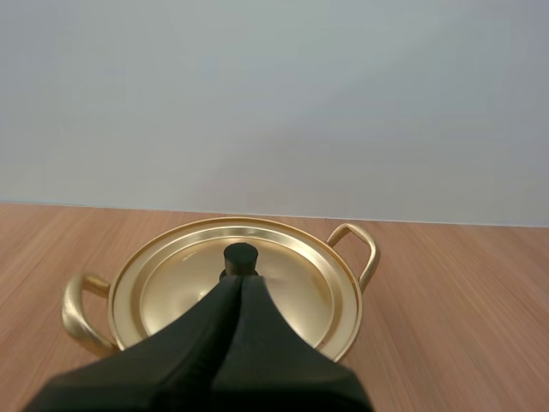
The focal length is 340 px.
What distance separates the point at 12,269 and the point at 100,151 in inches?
5.91

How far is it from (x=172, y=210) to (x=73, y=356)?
21.5 centimetres

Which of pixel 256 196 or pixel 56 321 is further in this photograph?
pixel 256 196

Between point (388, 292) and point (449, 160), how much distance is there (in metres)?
0.204

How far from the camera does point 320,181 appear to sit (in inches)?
16.84

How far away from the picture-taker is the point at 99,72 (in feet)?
1.121

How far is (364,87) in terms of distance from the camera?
14.71 inches

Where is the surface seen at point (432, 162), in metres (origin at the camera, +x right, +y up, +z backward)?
(0.196, 0.055, -0.428)

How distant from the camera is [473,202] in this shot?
465 millimetres

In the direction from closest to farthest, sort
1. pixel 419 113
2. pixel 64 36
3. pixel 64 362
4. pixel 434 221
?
pixel 64 362, pixel 64 36, pixel 419 113, pixel 434 221

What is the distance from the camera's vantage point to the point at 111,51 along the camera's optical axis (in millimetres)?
333

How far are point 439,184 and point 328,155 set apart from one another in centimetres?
16.0

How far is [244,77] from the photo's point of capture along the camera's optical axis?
35.7 centimetres

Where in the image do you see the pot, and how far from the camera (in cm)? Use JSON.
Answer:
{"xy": [351, 296], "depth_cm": 23.0}

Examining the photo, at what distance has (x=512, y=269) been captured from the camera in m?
0.395

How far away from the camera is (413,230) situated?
0.452 m

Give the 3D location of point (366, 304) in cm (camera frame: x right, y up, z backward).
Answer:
(8.3, -9.5, -32.0)

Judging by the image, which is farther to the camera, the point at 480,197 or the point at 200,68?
the point at 480,197
